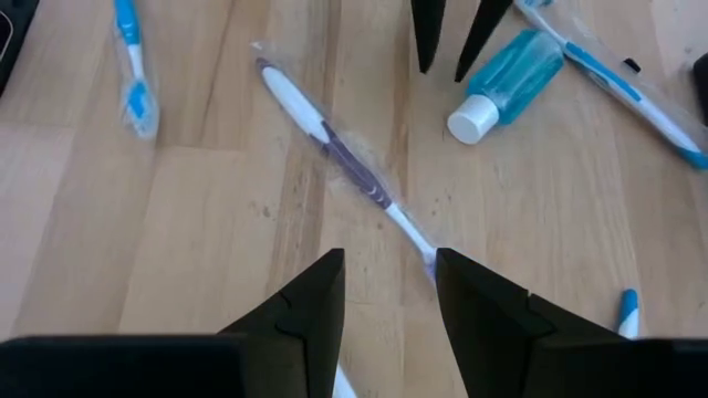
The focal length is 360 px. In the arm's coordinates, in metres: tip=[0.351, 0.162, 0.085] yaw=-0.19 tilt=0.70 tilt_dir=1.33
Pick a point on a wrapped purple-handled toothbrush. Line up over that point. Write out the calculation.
Wrapped purple-handled toothbrush: pixel (337, 156)
Where the gripper would land: (369, 288)
Gap right in the image: about -0.018 m
Gap up in the image: about 0.074 m
Image right, in the arm's axes = (cos(yaw), sin(yaw)) = (cos(-0.19), sin(-0.19)) = (0.982, -0.189)
Image up, in the arm's axes = (-sin(yaw), cos(yaw)) = (0.189, 0.982)
Move = gap right * image right + gap up * image up = -0.018 * (0.982, -0.189) + 0.074 * (0.189, 0.982) = (-0.004, 0.076) m
New position = tip + move = (0.351, 0.162) + (-0.004, 0.076) = (0.347, 0.238) m
Distance to move = sqrt((-0.004)^2 + 0.076^2) = 0.076 m
Lined up already (within 0.02 m)? 0.076 >= 0.02, so no
